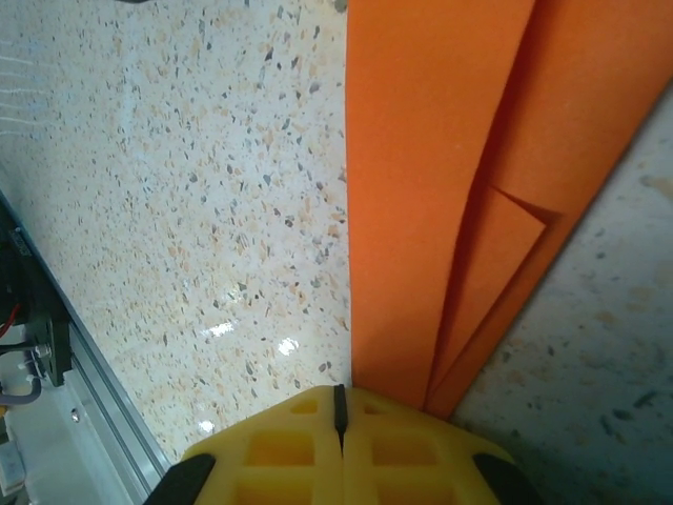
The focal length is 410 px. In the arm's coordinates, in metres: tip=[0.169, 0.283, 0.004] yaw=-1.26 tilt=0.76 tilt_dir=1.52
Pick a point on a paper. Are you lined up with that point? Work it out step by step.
Paper: at (442, 158)
Where the gripper would land if it went straight down: (351, 405)
Gap right in the picture ≈ 0.023 m
Gap up in the picture ≈ 0.055 m
Picture right, in the arm's axes = (cos(yaw), sin(yaw)) = (cos(-1.26), sin(-1.26)) = (0.306, -0.952)
Picture up, in the arm's axes = (-sin(yaw), cos(yaw)) = (0.952, 0.306)
Move = gap right * picture right + gap up * picture up = 0.023 * (0.306, -0.952) + 0.055 * (0.952, 0.306) = (0.059, -0.005) m
Goal = tip + move = (0.169, 0.283) + (0.059, -0.005) = (0.228, 0.278) m
Length of the move = sqrt(0.059^2 + (-0.005)^2) = 0.059 m
Lined up (within 0.02 m)? 0.059 >= 0.02, so no
